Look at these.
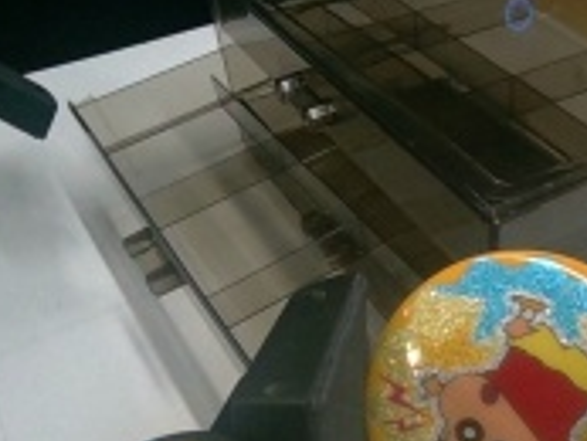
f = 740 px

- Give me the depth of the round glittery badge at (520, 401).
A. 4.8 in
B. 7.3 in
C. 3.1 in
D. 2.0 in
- C
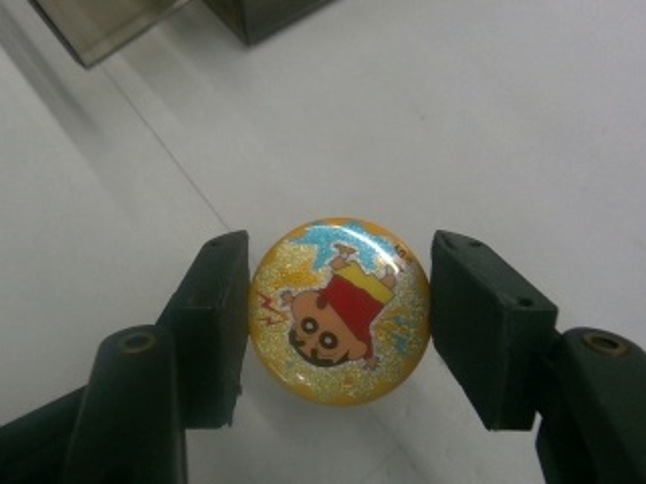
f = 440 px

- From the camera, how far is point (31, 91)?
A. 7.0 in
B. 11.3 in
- A
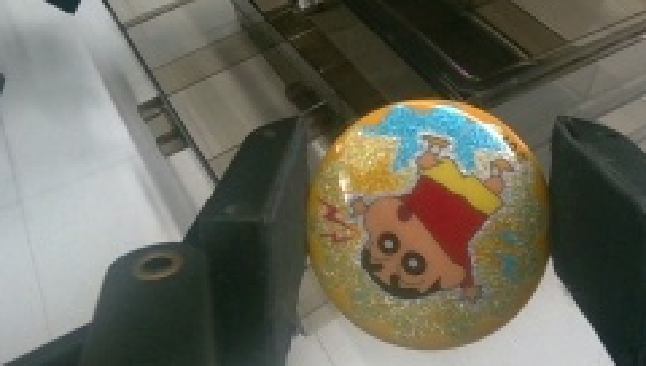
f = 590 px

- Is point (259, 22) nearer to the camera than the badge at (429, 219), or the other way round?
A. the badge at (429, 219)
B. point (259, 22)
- A
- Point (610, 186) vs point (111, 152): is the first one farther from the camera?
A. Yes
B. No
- B
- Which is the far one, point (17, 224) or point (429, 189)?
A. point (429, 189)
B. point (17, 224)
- B
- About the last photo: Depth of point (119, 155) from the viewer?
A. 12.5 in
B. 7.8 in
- A
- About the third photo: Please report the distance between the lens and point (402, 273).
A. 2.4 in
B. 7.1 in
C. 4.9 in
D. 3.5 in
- D
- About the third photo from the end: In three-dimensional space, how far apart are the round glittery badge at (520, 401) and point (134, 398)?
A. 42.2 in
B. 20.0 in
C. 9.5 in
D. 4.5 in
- C
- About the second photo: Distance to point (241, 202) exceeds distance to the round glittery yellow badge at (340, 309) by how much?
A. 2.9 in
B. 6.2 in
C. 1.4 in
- A
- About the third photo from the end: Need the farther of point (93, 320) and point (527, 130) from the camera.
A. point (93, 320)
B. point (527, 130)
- A
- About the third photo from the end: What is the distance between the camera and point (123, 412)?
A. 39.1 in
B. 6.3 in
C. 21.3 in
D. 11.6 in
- D
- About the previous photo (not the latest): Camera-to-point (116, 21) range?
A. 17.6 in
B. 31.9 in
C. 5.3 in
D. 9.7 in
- C
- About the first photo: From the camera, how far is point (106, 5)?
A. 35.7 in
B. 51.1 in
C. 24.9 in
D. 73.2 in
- A
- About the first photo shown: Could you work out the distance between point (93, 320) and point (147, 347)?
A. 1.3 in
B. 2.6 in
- A
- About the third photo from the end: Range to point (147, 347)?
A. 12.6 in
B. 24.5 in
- A
